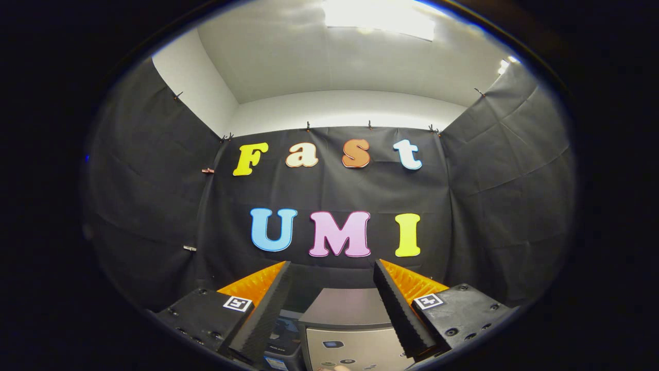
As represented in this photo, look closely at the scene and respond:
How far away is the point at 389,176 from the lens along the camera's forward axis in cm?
105.8

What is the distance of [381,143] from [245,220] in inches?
45.47

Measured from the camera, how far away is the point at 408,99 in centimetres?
204.6

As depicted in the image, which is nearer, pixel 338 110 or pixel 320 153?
pixel 320 153

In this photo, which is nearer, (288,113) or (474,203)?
(474,203)

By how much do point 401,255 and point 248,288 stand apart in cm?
94.6

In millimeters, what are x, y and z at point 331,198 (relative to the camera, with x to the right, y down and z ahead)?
(-14, 43, 1031)

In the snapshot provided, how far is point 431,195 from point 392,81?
214.2 centimetres

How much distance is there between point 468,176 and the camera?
2.709 feet

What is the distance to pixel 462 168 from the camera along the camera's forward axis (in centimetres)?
89.3

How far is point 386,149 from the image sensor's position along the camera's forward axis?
3.769ft

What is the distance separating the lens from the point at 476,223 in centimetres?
69.6

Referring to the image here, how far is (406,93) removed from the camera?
6.799 feet

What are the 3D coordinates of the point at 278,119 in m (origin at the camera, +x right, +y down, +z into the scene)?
(-0.750, -1.131, 1.985)

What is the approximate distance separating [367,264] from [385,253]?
0.413 feet

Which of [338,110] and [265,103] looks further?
[265,103]

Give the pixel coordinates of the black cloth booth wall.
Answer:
[154,206]

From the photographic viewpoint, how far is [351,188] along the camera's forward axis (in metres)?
1.046
